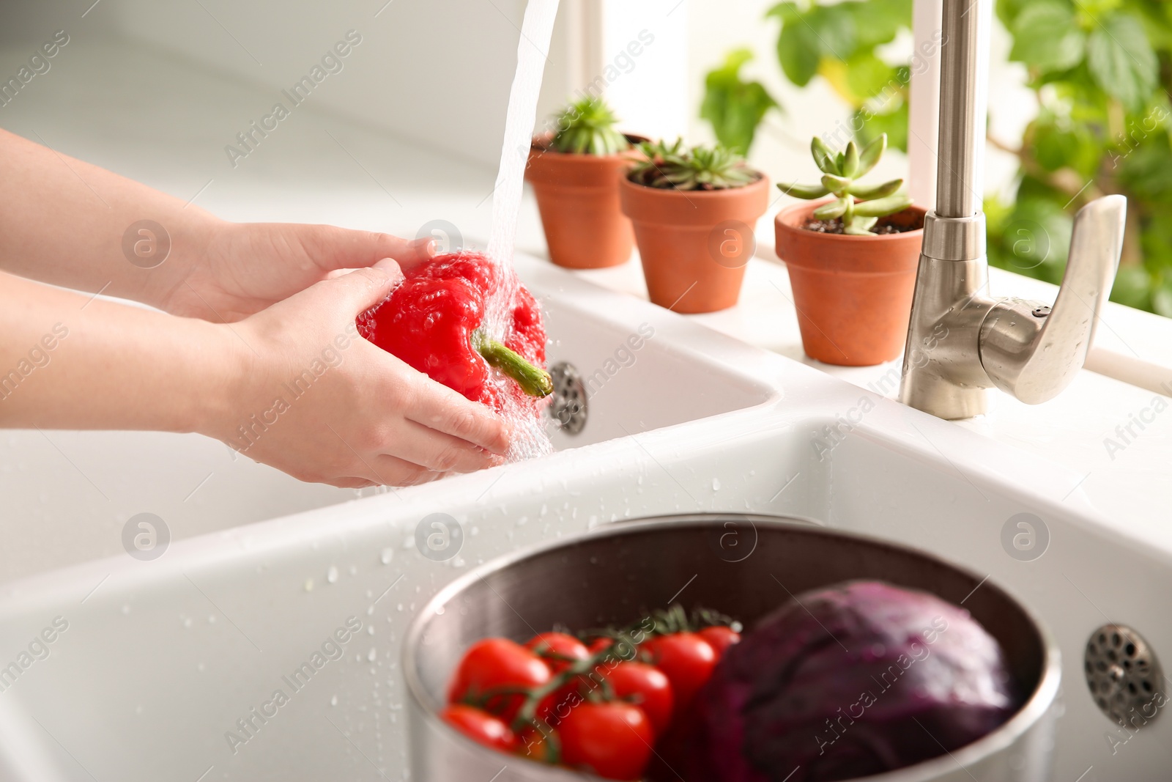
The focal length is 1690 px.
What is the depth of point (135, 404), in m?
0.672
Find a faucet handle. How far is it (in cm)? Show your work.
Position in the image: (1061, 327)
Edge pixels: (1007, 391), (1126, 201)
Span in pixels = sqrt((1126 - 1007)**2 + (391 - 201)**2) = 224 px
True span ~ 9.6 cm
Distance from the camera = focal length * true span / span in pixels = 1690 * 9.6 / 224 = 72.4 cm
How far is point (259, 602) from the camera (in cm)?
64.8
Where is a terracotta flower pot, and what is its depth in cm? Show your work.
Position in the image: (850, 286)
Edge pixels: (812, 201), (883, 361)
Span in pixels = sqrt((883 - 812)**2 + (361 - 201)**2) = 175 px
True span ~ 8.8 cm
Distance from the camera = focal length * true span / span in pixels = 1690 * 8.8 / 175 = 85.0 cm
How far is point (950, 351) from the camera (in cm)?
77.1
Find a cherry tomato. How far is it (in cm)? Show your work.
Position in the image: (497, 674)
Edge pixels: (451, 681), (548, 666)
Span in pixels = sqrt((548 - 451)**2 + (681 - 666)**2) = 98 px
True span ~ 2.9 cm
Distance from the camera = focal length * true span / span in pixels = 1690 * 2.9 / 98 = 50.0 cm
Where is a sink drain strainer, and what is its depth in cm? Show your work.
Position in the image: (1123, 673)
Edge pixels: (1105, 625), (1145, 721)
Span in pixels = sqrt((1145 - 1105)**2 + (721 - 625)**2) = 104 px
True span ~ 4.0 cm
Distance from the camera = focal length * true span / span in pixels = 1690 * 4.0 / 104 = 65.0 cm
